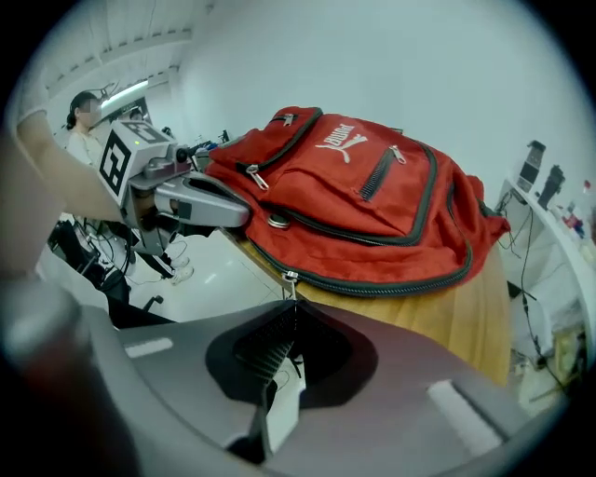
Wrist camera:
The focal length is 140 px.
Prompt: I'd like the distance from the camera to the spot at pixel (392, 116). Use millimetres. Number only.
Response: 570

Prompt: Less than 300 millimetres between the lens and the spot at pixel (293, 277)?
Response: yes

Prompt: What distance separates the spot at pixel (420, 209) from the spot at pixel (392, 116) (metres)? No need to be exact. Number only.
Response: 0.88

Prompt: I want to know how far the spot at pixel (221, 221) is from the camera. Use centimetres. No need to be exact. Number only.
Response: 14

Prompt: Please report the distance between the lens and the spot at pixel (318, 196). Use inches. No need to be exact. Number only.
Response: 5

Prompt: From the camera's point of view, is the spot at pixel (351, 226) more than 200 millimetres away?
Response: no

